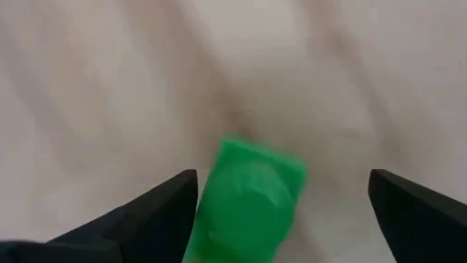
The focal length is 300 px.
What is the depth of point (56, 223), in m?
0.13
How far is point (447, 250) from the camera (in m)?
0.07
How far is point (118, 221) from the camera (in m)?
0.07
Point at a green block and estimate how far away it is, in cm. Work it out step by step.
Pixel: (245, 205)
Endpoints: (196, 213), (282, 240)
Size in pixels = √((282 − 196)² + (240 − 213)²) = 90 px
Actual size ≈ 2.9 cm
Depth = focal length × actual size ÷ size in pixels = 300 × 2.9 ÷ 90 = 9.7 cm
